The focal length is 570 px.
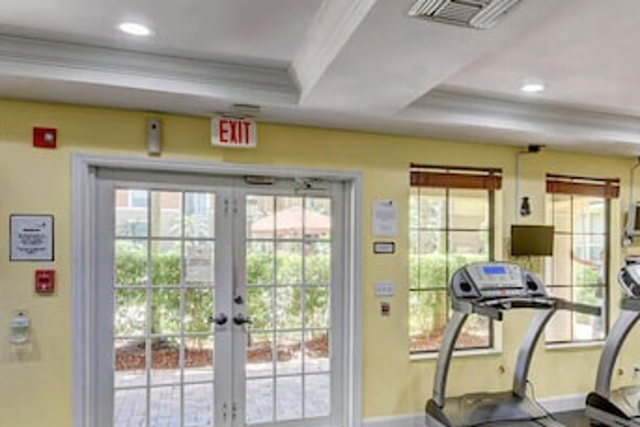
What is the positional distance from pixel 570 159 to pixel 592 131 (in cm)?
71

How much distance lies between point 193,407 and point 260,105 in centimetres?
231

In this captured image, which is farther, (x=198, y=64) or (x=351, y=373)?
(x=351, y=373)

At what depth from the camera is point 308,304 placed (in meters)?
4.74

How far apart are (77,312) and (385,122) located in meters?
2.54

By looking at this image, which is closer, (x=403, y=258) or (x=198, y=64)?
(x=198, y=64)

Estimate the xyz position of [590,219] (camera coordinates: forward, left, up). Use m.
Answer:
(5.43, -2.73, -0.05)

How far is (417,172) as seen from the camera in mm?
4922

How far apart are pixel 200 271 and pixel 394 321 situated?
1597mm

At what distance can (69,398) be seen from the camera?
4.21 metres

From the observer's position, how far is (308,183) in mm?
4756

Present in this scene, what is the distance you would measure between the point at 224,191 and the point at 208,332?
1088 millimetres

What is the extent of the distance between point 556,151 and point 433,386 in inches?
97.6

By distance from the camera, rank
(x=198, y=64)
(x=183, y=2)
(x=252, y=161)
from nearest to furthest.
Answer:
(x=183, y=2)
(x=198, y=64)
(x=252, y=161)

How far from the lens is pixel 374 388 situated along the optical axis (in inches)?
185

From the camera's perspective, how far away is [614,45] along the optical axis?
10.0 ft

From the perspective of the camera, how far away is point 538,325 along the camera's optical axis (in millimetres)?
4387

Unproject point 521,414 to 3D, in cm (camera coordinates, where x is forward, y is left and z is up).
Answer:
(430, -161, -161)

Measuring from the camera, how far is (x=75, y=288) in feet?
13.9

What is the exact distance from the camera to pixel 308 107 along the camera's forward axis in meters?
4.03

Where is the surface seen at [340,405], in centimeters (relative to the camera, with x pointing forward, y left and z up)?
(475, -19, -161)

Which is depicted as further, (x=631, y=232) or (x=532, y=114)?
(x=631, y=232)

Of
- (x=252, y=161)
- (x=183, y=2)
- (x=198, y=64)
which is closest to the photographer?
(x=183, y=2)
